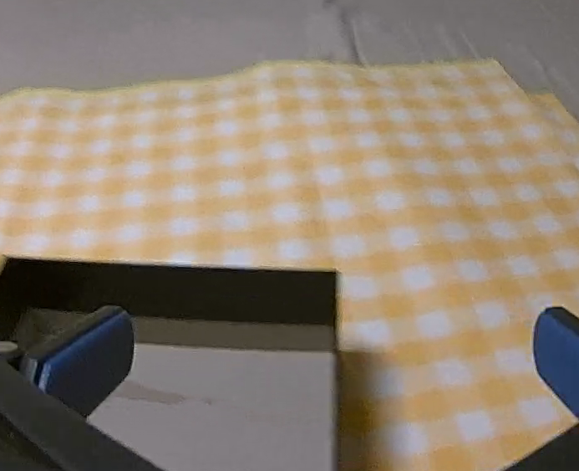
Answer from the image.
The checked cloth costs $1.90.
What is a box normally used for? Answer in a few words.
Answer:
Holding or storing things
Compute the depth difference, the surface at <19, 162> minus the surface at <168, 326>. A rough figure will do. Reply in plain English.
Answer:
About 154 millimeters.
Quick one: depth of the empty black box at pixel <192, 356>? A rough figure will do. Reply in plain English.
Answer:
369 millimeters or so.
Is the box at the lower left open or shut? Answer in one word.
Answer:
Open
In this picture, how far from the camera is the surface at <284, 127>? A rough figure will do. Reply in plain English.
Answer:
Its depth is about 541 millimeters.
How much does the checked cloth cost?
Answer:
The checked cloth costs $1.90.
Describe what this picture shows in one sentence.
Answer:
A dark-sided box sits on a yellow and white checked cloth spread over a grey surface, with parts of a gripper visible at the left and right edges.
